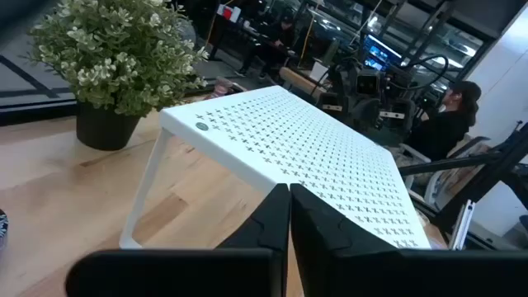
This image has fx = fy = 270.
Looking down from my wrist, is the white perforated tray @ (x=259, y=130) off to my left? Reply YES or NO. YES
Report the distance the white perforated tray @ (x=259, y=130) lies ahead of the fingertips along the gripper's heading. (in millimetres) 131 mm from the fingertips.
